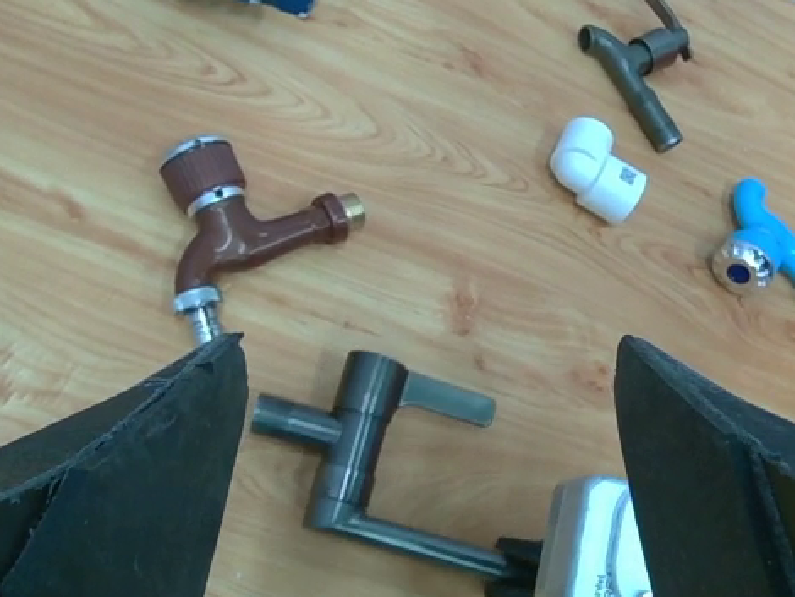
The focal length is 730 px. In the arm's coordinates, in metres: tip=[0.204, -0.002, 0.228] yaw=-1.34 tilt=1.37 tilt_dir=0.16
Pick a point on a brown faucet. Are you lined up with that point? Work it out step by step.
Brown faucet: pixel (232, 232)
Where the gripper would land if lowered vertically: (271, 505)
Error right in the image ≈ -0.036 m
Error up in the image ≈ 0.123 m
Image right, in the arm's axes = (cos(yaw), sin(yaw)) = (cos(-1.34), sin(-1.34)) = (0.229, -0.973)
Image up, in the arm's axes = (-sin(yaw), cos(yaw)) = (0.973, 0.229)
Move = error right × image right + error up × image up = -0.036 × (0.229, -0.973) + 0.123 × (0.973, 0.229) = (0.111, 0.063) m
New position = tip + move = (0.204, -0.002) + (0.111, 0.063) = (0.315, 0.061) m
Length of the move = √(0.111² + 0.063²) = 0.128 m
Lined up (within 0.02 m)? 0.128 ≥ 0.02, so no
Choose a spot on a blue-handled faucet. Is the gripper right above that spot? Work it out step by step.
Blue-handled faucet: pixel (773, 246)
Where the gripper would land if lowered vertically: (271, 505)
Error right in the image ≈ 0.300 m
Error up in the image ≈ 0.174 m
Image right, in the arm's axes = (cos(yaw), sin(yaw)) = (cos(-1.34), sin(-1.34)) = (0.229, -0.973)
Image up, in the arm's axes = (-sin(yaw), cos(yaw)) = (0.973, 0.229)
Move = error right × image right + error up × image up = 0.300 × (0.229, -0.973) + 0.174 × (0.973, 0.229) = (0.238, -0.252) m
New position = tip + move = (0.204, -0.002) + (0.238, -0.252) = (0.442, -0.254) m
Length of the move = √(0.238² + (-0.252)²) = 0.347 m
Lined up (within 0.02 m)? 0.347 ≥ 0.02, so no
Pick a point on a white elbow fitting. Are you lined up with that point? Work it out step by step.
White elbow fitting: pixel (597, 166)
Where the gripper would land if lowered vertically: (271, 505)
Error right in the image ≈ 0.171 m
Error up in the image ≈ 0.205 m
Image right, in the arm's axes = (cos(yaw), sin(yaw)) = (cos(-1.34), sin(-1.34)) = (0.229, -0.973)
Image up, in the arm's axes = (-sin(yaw), cos(yaw)) = (0.973, 0.229)
Move = error right × image right + error up × image up = 0.171 × (0.229, -0.973) + 0.205 × (0.973, 0.229) = (0.239, -0.119) m
New position = tip + move = (0.204, -0.002) + (0.239, -0.119) = (0.443, -0.121) m
Length of the move = √(0.239² + (-0.119)²) = 0.267 m
Lined up (within 0.02 m)? 0.267 ≥ 0.02, so no
